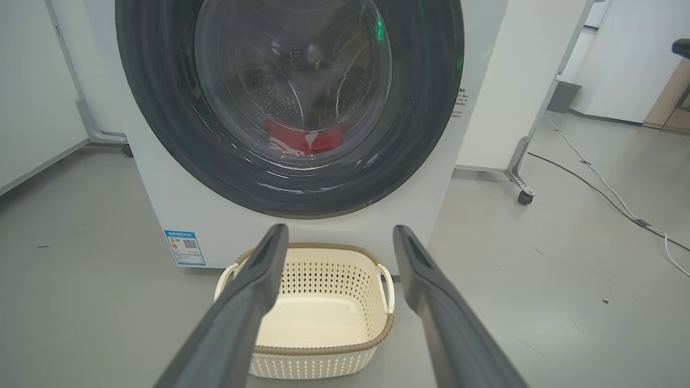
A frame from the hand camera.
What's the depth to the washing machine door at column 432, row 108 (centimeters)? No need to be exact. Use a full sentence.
The estimated depth of the washing machine door at column 432, row 108 from the camera is 37 cm.
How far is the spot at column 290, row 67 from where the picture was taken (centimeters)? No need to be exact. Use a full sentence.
Relative to the camera, the spot at column 290, row 67 sits at a depth of 43 cm.
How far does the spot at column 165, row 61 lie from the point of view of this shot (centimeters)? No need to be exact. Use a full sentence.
The picture puts the spot at column 165, row 61 at a depth of 35 cm.
